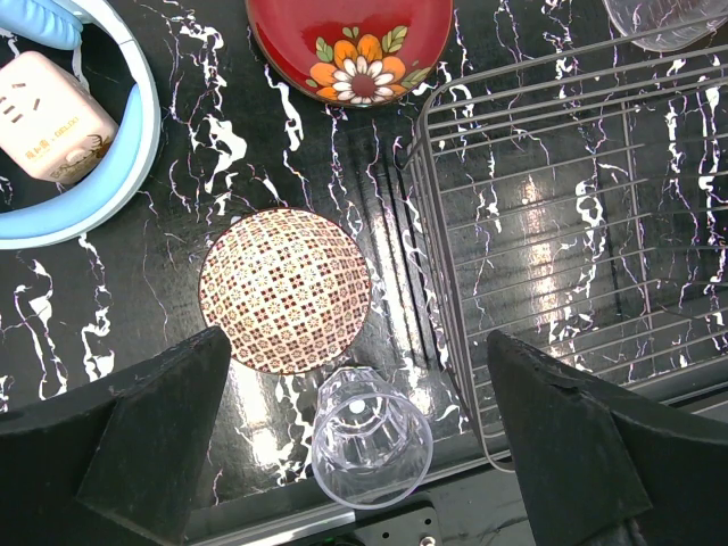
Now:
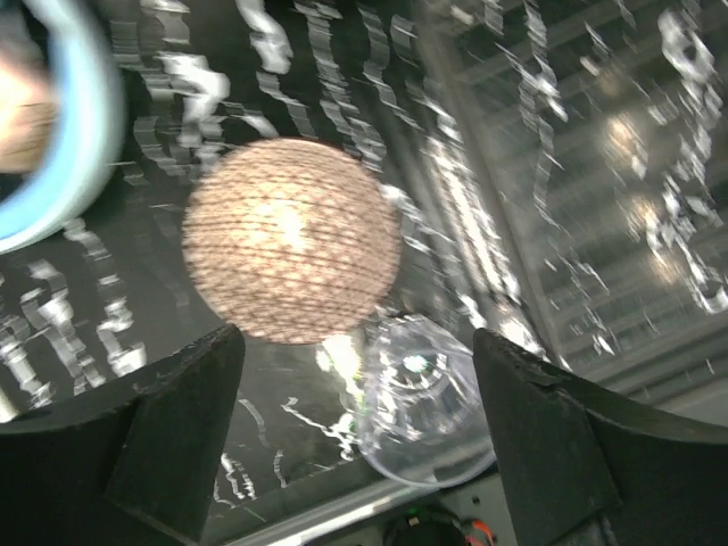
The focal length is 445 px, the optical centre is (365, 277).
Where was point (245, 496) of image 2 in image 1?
hidden
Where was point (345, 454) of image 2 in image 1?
[279, 479]
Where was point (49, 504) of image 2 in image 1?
on the gripper
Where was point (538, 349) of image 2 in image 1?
[456, 409]
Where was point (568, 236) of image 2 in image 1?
[491, 321]
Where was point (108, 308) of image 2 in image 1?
[98, 313]
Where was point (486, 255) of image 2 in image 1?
[427, 325]
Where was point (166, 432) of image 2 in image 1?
on the gripper
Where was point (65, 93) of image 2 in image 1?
[119, 132]
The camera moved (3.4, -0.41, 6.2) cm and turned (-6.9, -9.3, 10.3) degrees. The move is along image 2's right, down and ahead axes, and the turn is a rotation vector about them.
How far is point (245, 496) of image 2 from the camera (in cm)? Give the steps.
Same point in image 1: hidden, so can't triangulate
Depth: about 34.8 cm
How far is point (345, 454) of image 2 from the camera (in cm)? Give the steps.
Same point in image 1: (279, 479)
Lens distortion: small
With the camera's turn undone = (279, 479) rotated by (6.9, 9.3, -10.3) degrees = (385, 421)
Parallax in x = 385 - 345 = 40 px
Pixels from centre = 385 - 365 = 20 px
Depth = (focal length * move right - pixels from centre * move ahead) / parallax = (445 * 3.4 - 20 * 6.2) / 40 = (1513 - 124) / 40 = 1389 / 40 = 34.7 cm
